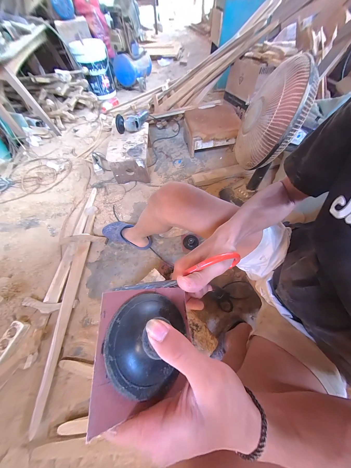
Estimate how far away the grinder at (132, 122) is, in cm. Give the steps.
Endpoints: (115, 120), (148, 116)
Real size ≈ 21.3 cm
Size in pixels = √((148 − 115)² + (120 − 116)²) = 33 px
Focal length ≈ 150 px
Distance from the camera = focal length × real size ÷ size in pixels = 150 × 21.3 ÷ 33 = 96.8 cm
